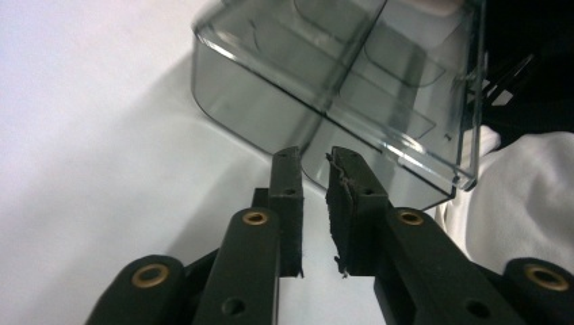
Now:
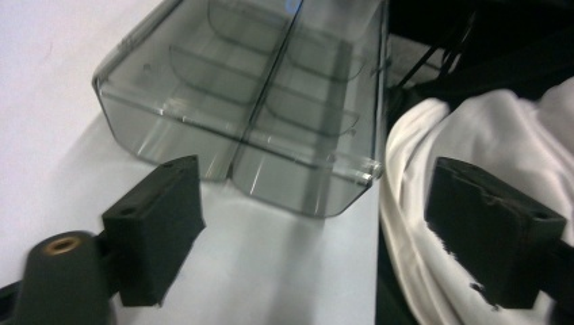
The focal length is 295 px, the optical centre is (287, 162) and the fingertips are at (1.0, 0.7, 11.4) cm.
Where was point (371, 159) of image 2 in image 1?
[456, 168]
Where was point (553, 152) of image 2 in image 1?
out of view
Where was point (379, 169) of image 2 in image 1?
[469, 182]
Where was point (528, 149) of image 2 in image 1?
out of view
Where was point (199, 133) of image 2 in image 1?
[277, 96]
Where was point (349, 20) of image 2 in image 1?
[427, 28]
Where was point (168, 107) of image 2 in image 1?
[256, 64]
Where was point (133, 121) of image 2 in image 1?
[217, 73]
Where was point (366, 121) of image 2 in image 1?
[446, 130]
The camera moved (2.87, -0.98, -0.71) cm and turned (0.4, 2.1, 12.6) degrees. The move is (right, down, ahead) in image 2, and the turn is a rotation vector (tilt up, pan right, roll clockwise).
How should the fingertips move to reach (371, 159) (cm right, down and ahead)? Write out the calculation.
Match in image 1: (456, 168)
Lens distortion: small
With the camera's turn undone = (456, 168) rotated by (-0.4, -2.1, -12.6) degrees = (440, 135)
Disparity in x = 440 - 371 = 69 px
Pixels from centre = 440 - 287 = 153 px
Depth = (focal length × move right - pixels from centre × move ahead) / disparity = (295 × 2.87 - 153 × (-0.71)) / 69 = (846.65 - (-108.63)) / 69 = 955.28 / 69 = 13.8 cm
Right of the camera = (x - centre x) × depth / focal length = (371 - 287) × 13.8 / 295 = 3.9 cm
Down from the camera = (y - centre y) × depth / focal length = (159 - 162) × 13.8 / 295 = -0.1 cm
Offset = (right, down, depth) - fingertips = (3.9, -0.1, 13.8) - (1.0, 0.7, 11.4) = (2.9, -0.8, 2.4) cm
Would the fingertips close on that exact spot? no
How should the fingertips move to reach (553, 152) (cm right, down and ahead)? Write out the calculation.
Match in image 1: out of view, so can't triangulate
Depth ≈ 20.2 cm
Right of the camera ≈ 18.4 cm
Down from the camera ≈ -0.7 cm
Offset = (right, down, depth) - fingertips = (18.4, -0.7, 20.2) - (1.0, 0.7, 11.4) = (17.4, -1.4, 8.8) cm
Would the fingertips close on that exact spot? no
